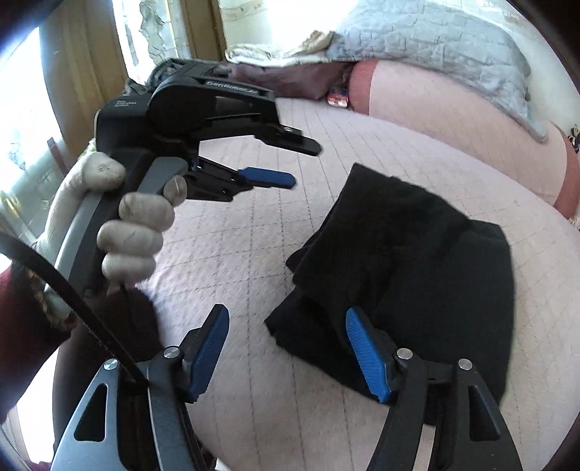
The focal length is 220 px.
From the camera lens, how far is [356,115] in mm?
515

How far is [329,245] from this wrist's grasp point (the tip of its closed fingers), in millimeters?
56

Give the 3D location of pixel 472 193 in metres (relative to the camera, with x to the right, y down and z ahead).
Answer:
(0.312, -0.094, 0.270)

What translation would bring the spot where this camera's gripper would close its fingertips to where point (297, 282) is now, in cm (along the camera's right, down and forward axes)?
(0.6, -1.4, 2.3)

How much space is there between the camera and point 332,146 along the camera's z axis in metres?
0.38

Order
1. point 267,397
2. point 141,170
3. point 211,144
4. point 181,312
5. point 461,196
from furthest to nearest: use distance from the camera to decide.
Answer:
point 211,144, point 461,196, point 181,312, point 267,397, point 141,170

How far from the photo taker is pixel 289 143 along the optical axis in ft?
0.53

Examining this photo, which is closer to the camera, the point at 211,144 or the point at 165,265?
the point at 165,265

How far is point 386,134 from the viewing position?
1.368ft

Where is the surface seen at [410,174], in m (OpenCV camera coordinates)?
(0.200, -0.121, 0.305)

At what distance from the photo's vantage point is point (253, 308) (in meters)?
0.18

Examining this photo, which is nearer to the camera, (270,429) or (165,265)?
(270,429)

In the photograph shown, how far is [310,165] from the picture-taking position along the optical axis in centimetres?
33.5

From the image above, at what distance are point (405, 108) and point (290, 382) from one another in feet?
2.17

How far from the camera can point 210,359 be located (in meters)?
0.08

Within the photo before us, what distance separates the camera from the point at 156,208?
0.10 m

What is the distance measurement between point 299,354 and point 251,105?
0.577 ft

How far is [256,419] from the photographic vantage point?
0.13 m

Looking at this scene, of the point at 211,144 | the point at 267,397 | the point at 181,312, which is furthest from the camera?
the point at 211,144

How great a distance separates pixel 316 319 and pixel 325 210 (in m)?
0.15

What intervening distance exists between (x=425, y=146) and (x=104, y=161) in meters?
0.52

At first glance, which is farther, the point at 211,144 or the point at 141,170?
the point at 211,144

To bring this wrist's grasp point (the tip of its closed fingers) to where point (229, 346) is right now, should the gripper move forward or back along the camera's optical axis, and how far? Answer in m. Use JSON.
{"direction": "forward", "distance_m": 0.037}

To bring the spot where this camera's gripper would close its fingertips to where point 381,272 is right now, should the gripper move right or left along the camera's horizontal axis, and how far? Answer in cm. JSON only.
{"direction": "right", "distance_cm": 6.1}

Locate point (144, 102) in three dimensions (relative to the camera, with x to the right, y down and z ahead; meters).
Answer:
(-0.085, -0.088, 0.091)

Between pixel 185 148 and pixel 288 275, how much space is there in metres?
0.14

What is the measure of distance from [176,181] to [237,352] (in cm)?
13.4
